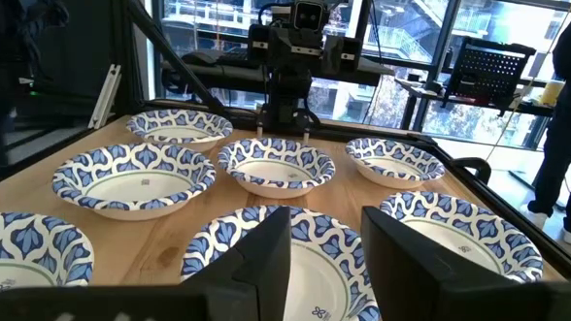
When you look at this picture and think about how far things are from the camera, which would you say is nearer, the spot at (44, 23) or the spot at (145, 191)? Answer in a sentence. Between the spot at (44, 23) and the spot at (145, 191), the one that comes first in depth is the spot at (145, 191).
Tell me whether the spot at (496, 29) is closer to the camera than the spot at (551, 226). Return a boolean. false
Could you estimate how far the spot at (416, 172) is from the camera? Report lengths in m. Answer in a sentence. In this image, the depth of the spot at (416, 172) is roughly 0.603 m.
